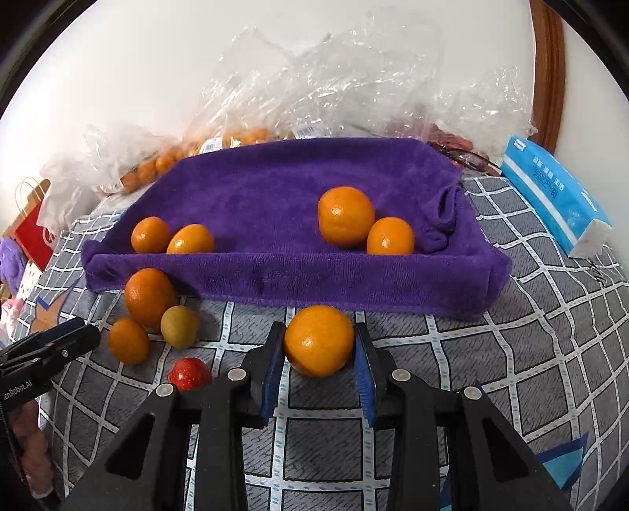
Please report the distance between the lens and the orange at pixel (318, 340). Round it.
0.10 m from the camera.
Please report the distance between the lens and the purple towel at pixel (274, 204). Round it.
0.22 m from the camera.
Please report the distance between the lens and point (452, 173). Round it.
0.20 m from the camera.
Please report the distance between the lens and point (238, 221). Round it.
0.21 m from the camera.
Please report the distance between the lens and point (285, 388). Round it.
0.11 m from the camera.
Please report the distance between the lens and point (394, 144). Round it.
0.25 m from the camera.
